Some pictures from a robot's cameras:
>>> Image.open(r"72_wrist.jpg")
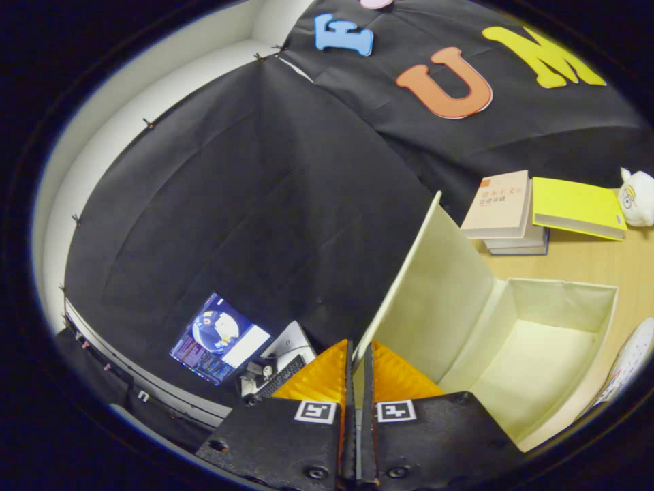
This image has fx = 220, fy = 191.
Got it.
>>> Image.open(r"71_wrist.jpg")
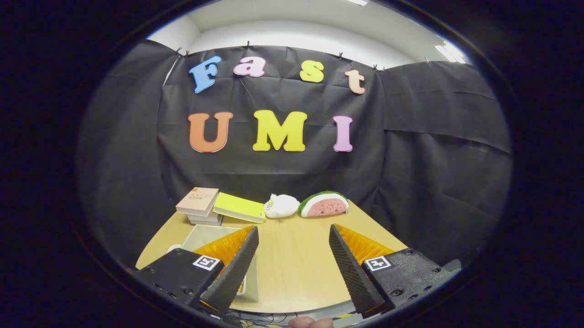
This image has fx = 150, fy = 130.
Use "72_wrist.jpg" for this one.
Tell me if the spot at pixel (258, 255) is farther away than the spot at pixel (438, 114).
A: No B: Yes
B

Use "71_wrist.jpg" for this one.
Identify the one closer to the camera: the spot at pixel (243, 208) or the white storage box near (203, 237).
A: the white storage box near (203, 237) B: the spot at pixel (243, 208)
A

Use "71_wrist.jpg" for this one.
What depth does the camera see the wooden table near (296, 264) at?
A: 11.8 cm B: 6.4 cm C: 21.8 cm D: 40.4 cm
D

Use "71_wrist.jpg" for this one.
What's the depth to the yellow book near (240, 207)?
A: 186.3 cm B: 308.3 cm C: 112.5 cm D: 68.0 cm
D

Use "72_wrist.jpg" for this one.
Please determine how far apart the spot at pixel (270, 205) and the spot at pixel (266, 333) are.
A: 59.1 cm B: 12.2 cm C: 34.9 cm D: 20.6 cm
A

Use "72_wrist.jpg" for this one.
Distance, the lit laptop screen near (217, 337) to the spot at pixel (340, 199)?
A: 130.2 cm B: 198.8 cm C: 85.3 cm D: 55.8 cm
C

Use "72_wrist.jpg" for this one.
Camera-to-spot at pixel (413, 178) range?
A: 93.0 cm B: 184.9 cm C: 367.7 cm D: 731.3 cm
A

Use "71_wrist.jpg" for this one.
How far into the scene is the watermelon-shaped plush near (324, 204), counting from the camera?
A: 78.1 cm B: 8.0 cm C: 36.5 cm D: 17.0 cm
A

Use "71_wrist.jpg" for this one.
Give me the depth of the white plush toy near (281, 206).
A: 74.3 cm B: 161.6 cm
A

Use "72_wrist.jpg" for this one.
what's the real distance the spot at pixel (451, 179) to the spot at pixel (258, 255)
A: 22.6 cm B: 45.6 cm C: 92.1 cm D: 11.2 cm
C

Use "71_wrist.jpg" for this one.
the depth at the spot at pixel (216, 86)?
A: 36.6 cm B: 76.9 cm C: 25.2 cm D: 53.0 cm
B

